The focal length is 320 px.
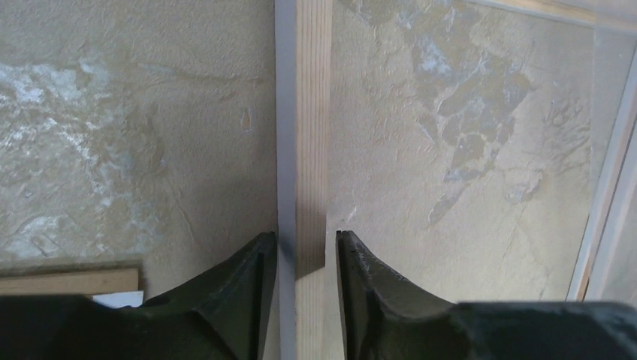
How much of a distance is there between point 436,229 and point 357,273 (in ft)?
0.419

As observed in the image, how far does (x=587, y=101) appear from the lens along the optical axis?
9.92 inches

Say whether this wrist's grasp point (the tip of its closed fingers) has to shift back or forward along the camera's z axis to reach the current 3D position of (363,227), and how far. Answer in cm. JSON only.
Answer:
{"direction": "forward", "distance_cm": 2.9}

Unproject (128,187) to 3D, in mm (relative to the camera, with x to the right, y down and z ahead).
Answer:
(-73, 1, 120)

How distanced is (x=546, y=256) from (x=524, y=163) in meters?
0.109

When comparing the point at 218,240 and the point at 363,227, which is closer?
the point at 218,240

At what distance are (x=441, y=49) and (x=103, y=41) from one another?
0.500 ft

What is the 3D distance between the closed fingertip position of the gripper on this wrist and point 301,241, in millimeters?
5

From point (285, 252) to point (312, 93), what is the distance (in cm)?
7.2

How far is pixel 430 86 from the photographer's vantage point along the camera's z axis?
0.571 feet

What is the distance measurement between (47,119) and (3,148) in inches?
0.59

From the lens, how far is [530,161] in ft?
0.776

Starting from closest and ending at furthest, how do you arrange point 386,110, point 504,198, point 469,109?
1. point 386,110
2. point 469,109
3. point 504,198

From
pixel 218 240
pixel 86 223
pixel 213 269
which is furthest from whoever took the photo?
pixel 218 240

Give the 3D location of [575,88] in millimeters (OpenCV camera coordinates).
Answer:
(189, -71, 239)

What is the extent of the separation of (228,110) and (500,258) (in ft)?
0.763

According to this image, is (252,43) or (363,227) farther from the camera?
(363,227)

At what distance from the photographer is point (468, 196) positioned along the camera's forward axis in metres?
0.213

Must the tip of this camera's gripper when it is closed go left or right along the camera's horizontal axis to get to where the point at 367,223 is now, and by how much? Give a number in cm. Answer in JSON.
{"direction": "right", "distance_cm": 3.2}

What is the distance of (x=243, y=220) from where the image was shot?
14.4cm

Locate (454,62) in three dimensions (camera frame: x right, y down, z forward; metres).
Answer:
(0.073, -0.067, 0.178)

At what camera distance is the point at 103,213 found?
0.387 feet

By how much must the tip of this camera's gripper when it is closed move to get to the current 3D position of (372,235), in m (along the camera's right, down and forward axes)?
(0.035, 0.005, 0.034)

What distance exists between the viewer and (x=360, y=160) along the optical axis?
16.5 centimetres

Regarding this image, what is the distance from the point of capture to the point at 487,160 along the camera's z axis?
212mm

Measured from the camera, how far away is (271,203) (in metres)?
0.148
